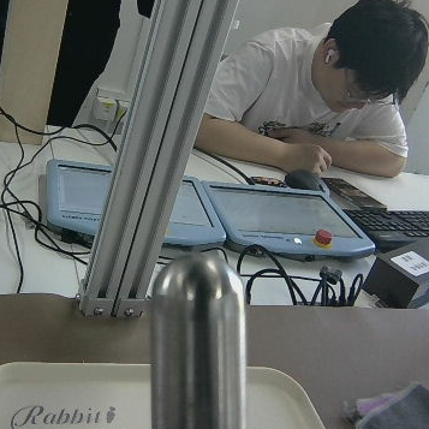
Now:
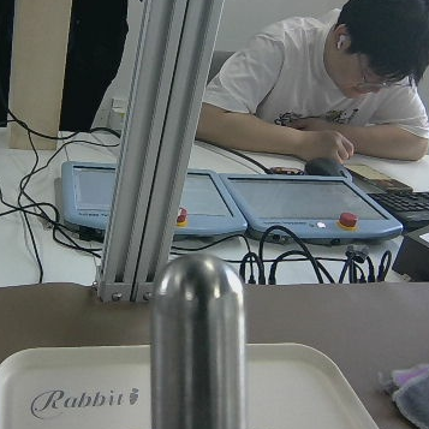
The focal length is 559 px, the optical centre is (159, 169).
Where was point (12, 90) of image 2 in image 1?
[2, 83]
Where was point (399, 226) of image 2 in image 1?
[371, 246]
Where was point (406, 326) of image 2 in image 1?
[373, 353]
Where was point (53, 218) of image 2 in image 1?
[36, 217]
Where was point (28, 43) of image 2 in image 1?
[21, 38]
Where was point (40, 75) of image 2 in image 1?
[31, 70]
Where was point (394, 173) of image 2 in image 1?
[370, 190]
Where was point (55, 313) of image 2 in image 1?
[38, 325]
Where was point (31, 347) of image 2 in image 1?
[14, 361]
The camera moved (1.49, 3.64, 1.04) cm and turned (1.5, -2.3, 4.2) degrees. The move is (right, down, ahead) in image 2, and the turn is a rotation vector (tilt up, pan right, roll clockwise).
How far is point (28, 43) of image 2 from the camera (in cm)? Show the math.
Match in image 1: (21, 38)
Lens distortion: small
Corrected for the turn = (21, 38) rotated by (-1.5, 2.3, -4.2) degrees = (37, 64)
Parallax in y = 64 − 43 = 21 px
Pixels from centre = 64 − 169 = -105 px
Depth = (focal length × move down − pixels from centre × move ahead) / parallax = (559 × 3.64 − (-105) × 1.04) / 21 = (2034.76 − (-109.2)) / 21 = 2143.96 / 21 = 102.1 cm
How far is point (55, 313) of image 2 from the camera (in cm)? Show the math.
Match in image 1: (38, 325)
Lens distortion: small
Corrected for the turn = (38, 325) rotated by (-1.5, 2.3, -4.2) degrees = (73, 347)
Parallax in y = 347 − 313 = 34 px
Pixels from centre = 347 − 169 = 178 px
Depth = (focal length × move down − pixels from centre × move ahead) / parallax = (559 × 3.64 − 178 × 1.04) / 34 = (2034.76 − 185.12) / 34 = 1849.64 / 34 = 54.4 cm
